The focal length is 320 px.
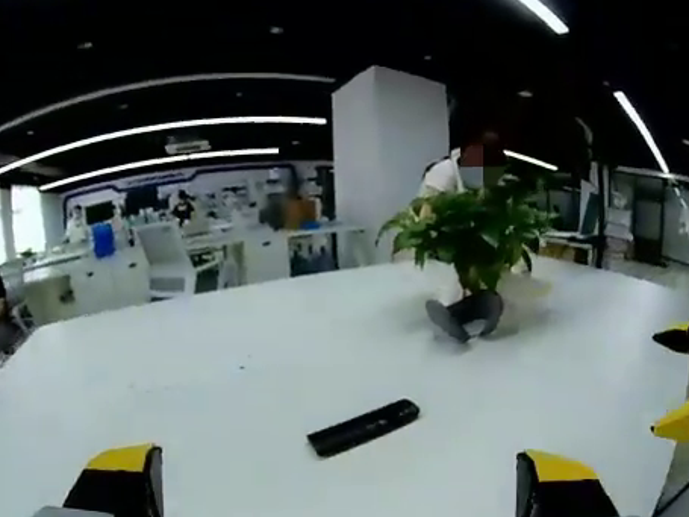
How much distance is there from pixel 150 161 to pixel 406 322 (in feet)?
18.219

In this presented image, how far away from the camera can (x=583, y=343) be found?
1.695 ft

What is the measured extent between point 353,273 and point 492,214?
654mm

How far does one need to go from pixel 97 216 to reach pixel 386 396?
5.637m

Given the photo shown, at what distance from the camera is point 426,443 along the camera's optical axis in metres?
0.325

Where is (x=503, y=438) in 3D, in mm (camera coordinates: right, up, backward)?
(197, -215, -311)

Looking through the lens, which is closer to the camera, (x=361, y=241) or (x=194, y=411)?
(x=194, y=411)

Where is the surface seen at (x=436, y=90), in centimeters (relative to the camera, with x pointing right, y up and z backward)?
(105.4, 197.7, -325.1)

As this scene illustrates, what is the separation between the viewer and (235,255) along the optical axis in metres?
2.737

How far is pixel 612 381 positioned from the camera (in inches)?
14.63

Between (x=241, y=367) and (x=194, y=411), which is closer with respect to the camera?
(x=194, y=411)

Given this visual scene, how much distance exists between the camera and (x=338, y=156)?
3.915 m

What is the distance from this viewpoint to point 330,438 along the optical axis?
0.334 m

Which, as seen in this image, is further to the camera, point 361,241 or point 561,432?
point 361,241

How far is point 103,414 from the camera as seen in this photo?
356mm

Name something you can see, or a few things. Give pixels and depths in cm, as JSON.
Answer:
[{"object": "white pillar", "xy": [389, 161], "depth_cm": 318.7}, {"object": "slim black remote control", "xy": [364, 428], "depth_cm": 35.0}, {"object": "potted green plant", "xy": [476, 238], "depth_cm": 62.2}, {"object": "white table", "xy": [236, 358], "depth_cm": 56.2}]

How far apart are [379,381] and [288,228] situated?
9.510 feet

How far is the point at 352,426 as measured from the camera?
0.352 meters
